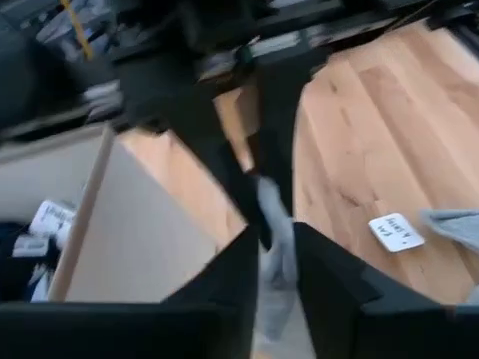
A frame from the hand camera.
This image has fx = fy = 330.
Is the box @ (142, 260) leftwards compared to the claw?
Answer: yes
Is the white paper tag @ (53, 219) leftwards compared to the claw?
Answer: yes
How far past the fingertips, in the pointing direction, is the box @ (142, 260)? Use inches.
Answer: It's 4.3 in.
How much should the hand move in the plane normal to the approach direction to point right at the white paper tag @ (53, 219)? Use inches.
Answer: It's 7.7 in left and 3.2 in down in the gripper's frame.
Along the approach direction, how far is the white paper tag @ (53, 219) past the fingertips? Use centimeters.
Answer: About 17.5 cm along the axis.
